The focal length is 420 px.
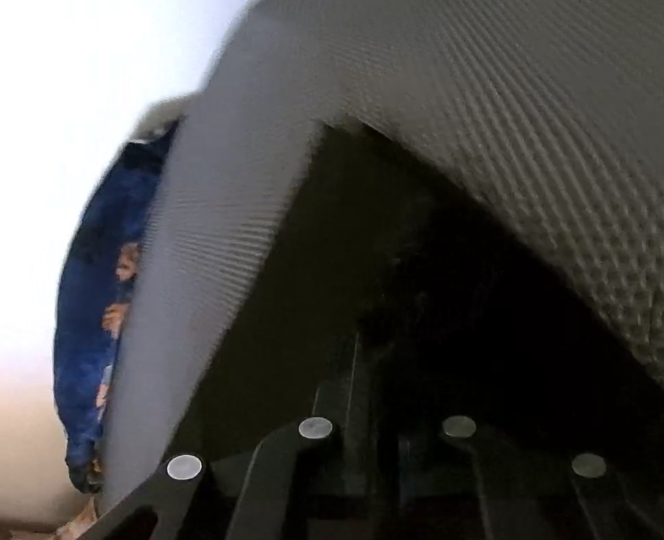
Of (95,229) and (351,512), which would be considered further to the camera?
(95,229)

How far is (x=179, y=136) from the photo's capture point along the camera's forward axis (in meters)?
0.514

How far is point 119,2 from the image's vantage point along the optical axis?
414mm

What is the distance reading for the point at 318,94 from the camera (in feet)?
0.847

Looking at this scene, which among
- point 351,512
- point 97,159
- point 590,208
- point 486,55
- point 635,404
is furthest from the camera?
point 97,159

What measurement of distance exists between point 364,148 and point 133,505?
18.9 centimetres

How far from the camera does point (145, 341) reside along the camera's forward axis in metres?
0.497

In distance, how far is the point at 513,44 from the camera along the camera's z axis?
0.156 meters

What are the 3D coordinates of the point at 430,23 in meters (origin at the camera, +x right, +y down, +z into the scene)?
(0.052, -0.135, 0.200)

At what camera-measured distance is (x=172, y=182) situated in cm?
49.2

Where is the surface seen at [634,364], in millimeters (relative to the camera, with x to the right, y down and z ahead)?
(86, 30, 97)

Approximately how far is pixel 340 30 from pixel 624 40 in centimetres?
19.3

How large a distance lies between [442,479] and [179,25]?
22.80 inches

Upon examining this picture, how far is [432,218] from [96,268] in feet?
1.796

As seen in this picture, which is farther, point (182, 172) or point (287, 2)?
point (182, 172)

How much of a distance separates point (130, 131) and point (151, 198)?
102mm

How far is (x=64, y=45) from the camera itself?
416 millimetres

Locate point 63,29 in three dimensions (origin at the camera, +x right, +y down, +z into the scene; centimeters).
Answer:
(-36.3, -29.7, 40.2)

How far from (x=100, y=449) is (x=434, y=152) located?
95.3 cm

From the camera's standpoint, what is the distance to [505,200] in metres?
0.146

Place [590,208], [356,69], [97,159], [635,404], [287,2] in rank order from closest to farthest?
[635,404] < [590,208] < [356,69] < [287,2] < [97,159]

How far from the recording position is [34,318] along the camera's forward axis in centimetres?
63.4
